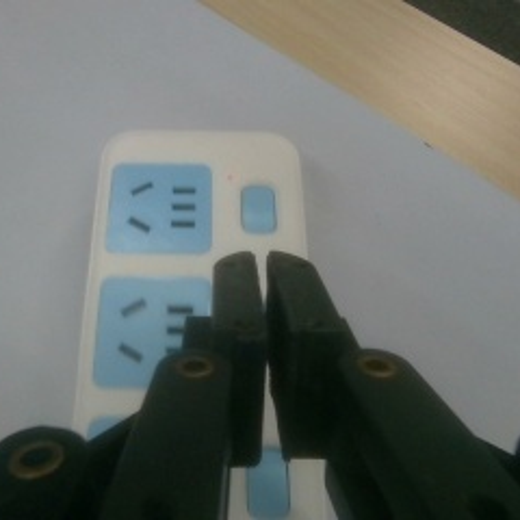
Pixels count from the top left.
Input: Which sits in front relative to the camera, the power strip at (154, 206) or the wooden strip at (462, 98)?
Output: The power strip
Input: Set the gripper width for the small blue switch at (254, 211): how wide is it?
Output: 1.2 centimeters
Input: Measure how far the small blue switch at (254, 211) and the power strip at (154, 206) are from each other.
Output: 3.4 centimeters
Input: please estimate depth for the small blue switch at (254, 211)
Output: 16.0 centimeters
